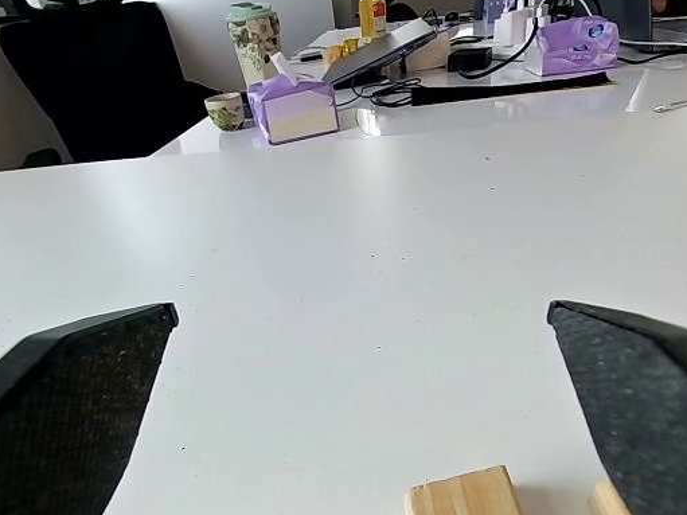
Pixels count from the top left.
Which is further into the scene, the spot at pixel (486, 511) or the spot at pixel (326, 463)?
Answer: spot at pixel (326, 463)
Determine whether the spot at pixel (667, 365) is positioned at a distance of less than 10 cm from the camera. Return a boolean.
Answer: True
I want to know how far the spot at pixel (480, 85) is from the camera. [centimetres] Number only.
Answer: 69.7
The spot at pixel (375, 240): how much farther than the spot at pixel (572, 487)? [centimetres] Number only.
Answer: 18.3
